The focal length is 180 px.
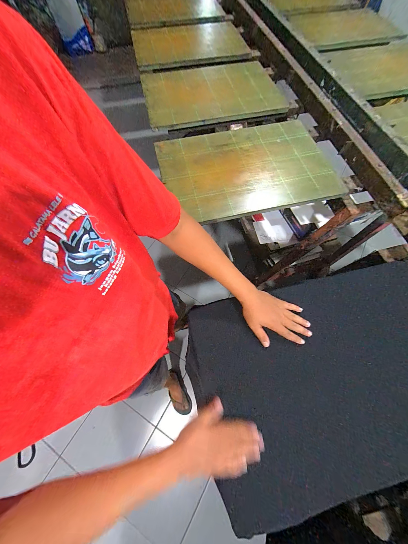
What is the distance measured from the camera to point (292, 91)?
0.827 m

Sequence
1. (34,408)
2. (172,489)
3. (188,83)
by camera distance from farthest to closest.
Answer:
(172,489) > (188,83) > (34,408)

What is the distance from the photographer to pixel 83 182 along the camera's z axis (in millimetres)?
188

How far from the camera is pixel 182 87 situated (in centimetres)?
78.0

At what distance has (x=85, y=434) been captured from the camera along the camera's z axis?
106.7cm

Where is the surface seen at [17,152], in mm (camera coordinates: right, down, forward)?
(-144, -93, 138)

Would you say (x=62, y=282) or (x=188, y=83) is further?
(x=188, y=83)

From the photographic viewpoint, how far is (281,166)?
628 millimetres

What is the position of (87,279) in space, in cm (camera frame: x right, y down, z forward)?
(-12.6, 0.8, 19.4)

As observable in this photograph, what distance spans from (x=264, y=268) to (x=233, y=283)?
861 millimetres

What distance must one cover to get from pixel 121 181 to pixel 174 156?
54.6 centimetres

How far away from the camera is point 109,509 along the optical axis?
0.825 feet

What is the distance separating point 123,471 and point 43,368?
24.8cm

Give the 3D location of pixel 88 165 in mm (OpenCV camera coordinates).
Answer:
(-119, -110, 184)

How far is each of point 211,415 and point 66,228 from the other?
1.314 feet

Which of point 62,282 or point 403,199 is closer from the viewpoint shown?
point 62,282

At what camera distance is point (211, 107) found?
2.533 feet

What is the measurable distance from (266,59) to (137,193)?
113.0 cm

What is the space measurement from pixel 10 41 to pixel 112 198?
0.124 m

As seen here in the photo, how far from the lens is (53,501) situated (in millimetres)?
241

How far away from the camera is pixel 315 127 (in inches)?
28.65

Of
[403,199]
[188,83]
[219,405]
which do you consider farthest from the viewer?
[188,83]

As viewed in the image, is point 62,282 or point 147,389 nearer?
point 62,282
